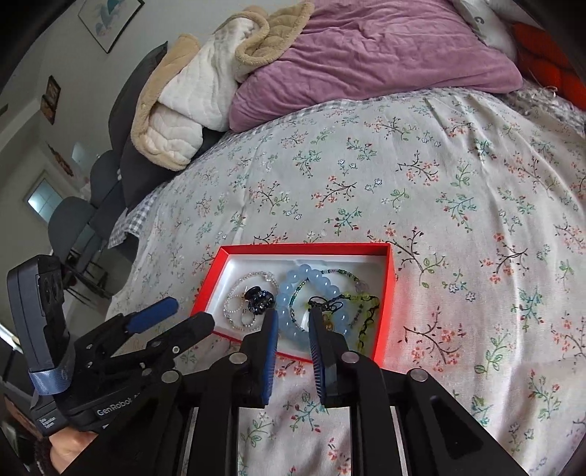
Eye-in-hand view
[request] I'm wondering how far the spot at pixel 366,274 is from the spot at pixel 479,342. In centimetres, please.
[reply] Approx. 11 cm
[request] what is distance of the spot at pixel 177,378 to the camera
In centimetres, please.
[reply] Approx. 6 cm
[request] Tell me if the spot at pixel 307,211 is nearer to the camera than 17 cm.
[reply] No
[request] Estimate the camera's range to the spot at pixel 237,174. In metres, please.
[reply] Approx. 0.38 m
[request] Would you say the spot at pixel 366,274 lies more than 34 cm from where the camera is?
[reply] No
